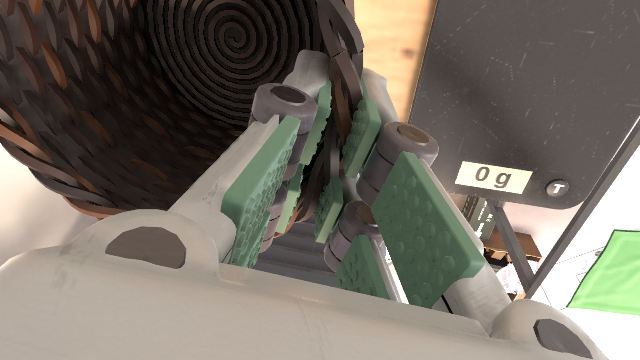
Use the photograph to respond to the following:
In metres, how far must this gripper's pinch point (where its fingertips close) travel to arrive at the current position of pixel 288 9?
0.090

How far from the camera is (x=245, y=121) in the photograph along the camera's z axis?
0.218 metres

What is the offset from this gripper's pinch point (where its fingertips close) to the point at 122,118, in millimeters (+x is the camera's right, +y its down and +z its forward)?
(-107, -18, 54)

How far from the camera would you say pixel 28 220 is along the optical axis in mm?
878

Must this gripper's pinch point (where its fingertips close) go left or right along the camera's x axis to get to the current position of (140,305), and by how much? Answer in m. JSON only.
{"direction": "left", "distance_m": 0.018}

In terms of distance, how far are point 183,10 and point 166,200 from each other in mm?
105

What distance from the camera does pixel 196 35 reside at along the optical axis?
195 millimetres

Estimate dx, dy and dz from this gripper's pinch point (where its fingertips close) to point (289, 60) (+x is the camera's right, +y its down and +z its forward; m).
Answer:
(-0.018, -0.052, 0.065)

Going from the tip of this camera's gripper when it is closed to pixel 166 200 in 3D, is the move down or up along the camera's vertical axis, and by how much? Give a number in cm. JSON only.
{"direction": "down", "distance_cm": 2.6}

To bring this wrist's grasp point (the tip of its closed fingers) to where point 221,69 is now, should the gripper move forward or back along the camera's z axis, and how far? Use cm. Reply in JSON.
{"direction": "forward", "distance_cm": 7.3}

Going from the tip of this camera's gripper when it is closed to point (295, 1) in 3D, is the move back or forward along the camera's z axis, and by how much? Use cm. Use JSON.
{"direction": "forward", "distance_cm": 4.8}

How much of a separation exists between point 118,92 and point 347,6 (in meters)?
0.147

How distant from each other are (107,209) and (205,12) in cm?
11.4

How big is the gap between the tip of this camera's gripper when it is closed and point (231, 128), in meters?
0.111

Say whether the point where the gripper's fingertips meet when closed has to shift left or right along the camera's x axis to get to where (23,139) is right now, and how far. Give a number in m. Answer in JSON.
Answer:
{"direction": "left", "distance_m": 0.124}

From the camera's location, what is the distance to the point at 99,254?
0.117ft

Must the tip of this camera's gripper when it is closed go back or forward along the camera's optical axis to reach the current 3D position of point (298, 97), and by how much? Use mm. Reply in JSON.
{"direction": "back", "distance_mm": 44}

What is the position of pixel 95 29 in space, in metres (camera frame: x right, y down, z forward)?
(-0.111, -0.074, 0.168)

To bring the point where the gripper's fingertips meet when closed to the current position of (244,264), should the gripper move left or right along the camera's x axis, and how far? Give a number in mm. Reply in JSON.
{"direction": "left", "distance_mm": 19}

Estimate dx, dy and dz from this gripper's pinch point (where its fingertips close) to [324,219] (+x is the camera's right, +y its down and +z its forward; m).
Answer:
(0.000, 0.029, -0.014)
